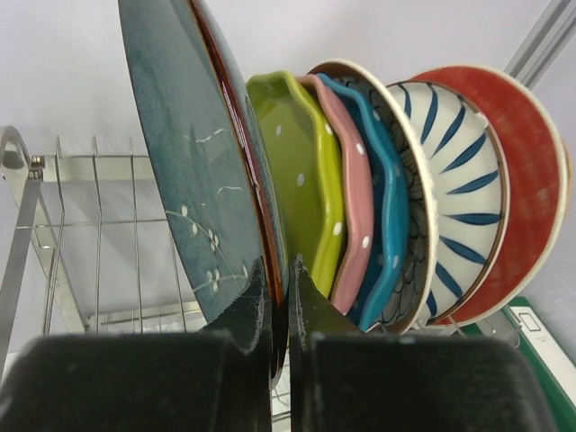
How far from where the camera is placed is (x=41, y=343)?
34mm

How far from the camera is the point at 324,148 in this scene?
7.00 inches

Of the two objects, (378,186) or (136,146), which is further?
(136,146)

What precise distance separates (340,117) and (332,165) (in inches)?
1.29

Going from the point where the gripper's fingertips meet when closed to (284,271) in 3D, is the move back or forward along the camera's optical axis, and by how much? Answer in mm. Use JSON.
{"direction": "back", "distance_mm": 31}

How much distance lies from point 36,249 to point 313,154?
30.3 cm

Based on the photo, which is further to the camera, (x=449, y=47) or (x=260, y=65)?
(x=449, y=47)

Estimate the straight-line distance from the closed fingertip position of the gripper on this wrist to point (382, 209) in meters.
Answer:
0.072

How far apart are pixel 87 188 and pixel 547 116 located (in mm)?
392

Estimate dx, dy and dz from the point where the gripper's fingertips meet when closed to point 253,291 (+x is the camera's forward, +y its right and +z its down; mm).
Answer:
(-45, -8, 1)

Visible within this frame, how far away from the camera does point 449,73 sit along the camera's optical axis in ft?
0.933

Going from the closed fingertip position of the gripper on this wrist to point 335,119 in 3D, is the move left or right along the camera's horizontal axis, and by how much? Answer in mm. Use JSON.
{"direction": "right", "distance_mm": 28}

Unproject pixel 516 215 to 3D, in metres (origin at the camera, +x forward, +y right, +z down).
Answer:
(0.236, 0.155, -0.001)

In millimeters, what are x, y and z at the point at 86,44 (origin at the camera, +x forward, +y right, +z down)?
(263, -151, -130)

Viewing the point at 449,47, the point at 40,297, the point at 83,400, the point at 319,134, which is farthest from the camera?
the point at 40,297

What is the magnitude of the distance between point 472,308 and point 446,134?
126mm

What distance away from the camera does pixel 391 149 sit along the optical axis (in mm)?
194

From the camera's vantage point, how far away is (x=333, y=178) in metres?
0.178

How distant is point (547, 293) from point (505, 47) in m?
0.295

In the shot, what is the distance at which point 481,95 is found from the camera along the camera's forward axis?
0.265 metres

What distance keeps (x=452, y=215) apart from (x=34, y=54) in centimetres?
32.5

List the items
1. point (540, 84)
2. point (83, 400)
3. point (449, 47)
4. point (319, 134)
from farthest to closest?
point (540, 84), point (449, 47), point (319, 134), point (83, 400)

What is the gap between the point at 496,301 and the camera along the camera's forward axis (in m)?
0.238

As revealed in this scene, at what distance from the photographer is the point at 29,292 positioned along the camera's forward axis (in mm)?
442

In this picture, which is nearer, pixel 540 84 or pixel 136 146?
pixel 136 146

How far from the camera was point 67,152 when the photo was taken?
0.315m

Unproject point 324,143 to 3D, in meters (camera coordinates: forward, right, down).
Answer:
(0.179, 0.019, -0.037)
